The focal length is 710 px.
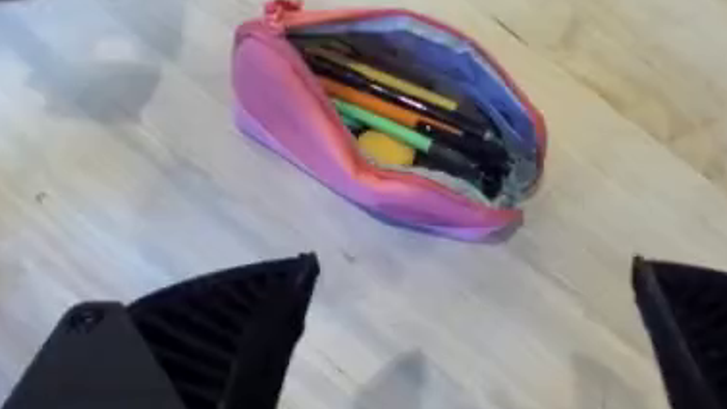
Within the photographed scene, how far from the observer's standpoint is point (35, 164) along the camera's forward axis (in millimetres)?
531

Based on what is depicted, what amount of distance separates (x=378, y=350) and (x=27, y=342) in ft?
0.760

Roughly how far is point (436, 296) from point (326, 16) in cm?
20.1

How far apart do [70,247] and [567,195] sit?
349 mm

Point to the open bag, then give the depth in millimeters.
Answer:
(386, 116), 479 millimeters

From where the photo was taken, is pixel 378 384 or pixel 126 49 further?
pixel 126 49

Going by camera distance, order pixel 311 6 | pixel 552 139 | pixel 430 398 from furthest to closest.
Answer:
1. pixel 311 6
2. pixel 552 139
3. pixel 430 398

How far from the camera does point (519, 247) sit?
1.624ft

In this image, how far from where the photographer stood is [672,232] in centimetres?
48.9

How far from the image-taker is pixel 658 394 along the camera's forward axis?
466 mm

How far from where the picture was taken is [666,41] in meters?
0.521

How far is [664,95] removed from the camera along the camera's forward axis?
0.512m

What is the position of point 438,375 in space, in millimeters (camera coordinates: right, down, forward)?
(52, 117, 481)

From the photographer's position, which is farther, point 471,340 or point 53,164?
point 53,164

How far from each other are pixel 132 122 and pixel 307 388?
22.7cm

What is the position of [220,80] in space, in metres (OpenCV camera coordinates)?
(-0.102, -0.091, 0.537)

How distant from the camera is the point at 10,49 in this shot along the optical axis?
552 mm

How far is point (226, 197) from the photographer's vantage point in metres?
0.518
